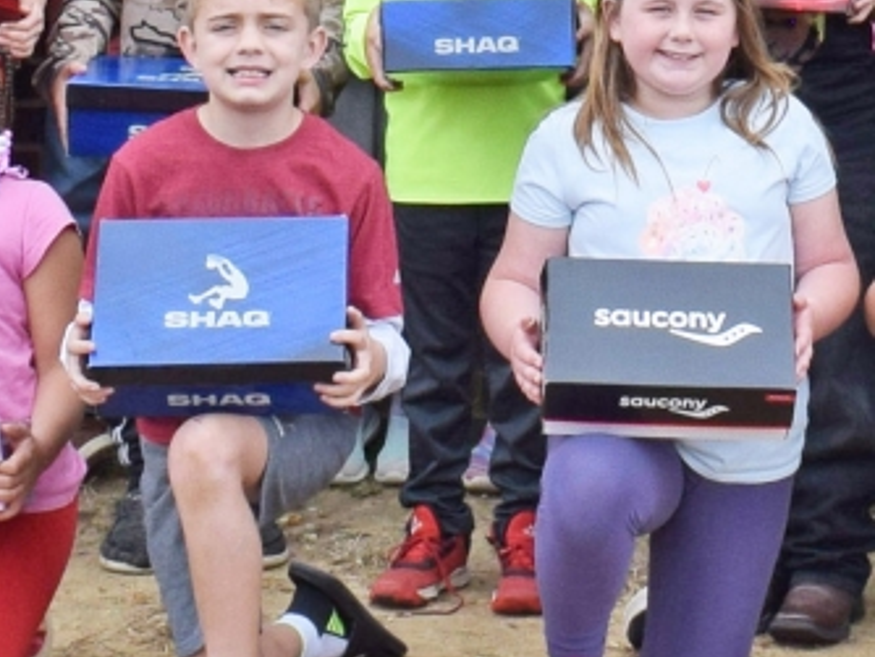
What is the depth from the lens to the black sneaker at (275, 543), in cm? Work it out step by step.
Opposite edges: (271, 522), (277, 568)
Physical size across the line of sight ≈ 9.9 cm
Apparent size = √((277 - 271)² + (568 - 522)²) = 46 px
Focal length ≈ 2510 px
Depth = focal length × physical size / apparent size = 2510 × 9.9 / 46 = 540.2 cm
